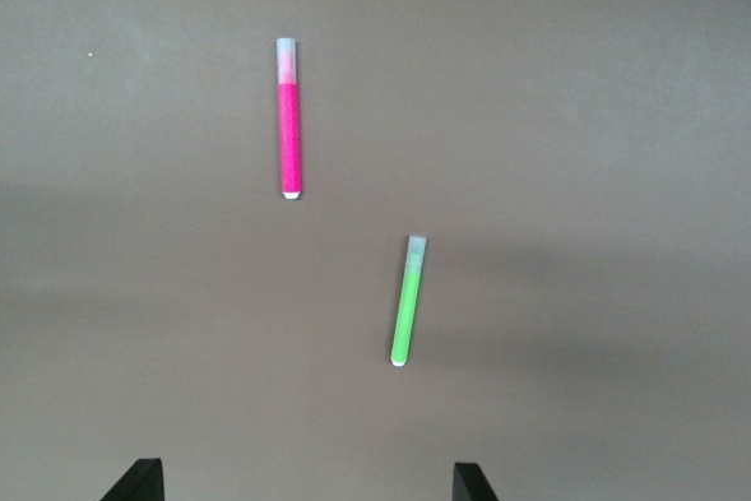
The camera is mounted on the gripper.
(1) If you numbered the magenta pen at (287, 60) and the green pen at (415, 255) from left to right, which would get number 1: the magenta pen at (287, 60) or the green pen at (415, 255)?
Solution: the magenta pen
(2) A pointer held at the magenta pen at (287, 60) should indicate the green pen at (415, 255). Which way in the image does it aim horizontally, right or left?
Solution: right
